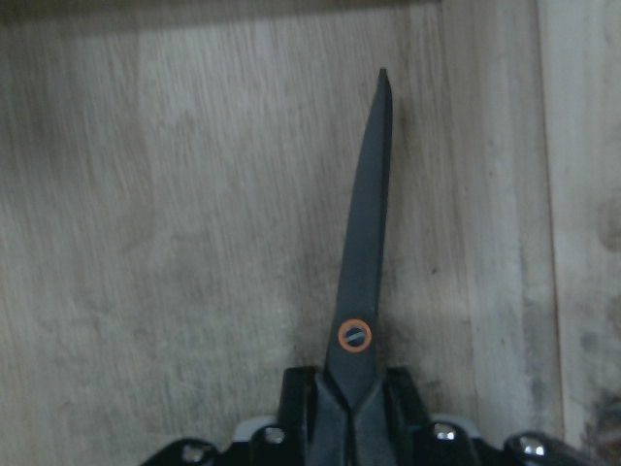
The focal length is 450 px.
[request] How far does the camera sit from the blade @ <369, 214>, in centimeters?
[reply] 13.8 cm
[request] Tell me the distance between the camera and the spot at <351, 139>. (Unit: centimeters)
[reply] 14.9 cm
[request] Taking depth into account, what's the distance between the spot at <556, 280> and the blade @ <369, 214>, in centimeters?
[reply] 5.4 cm
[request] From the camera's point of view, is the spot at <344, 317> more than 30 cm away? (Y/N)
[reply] N
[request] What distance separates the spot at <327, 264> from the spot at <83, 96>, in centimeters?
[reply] 9.4 cm
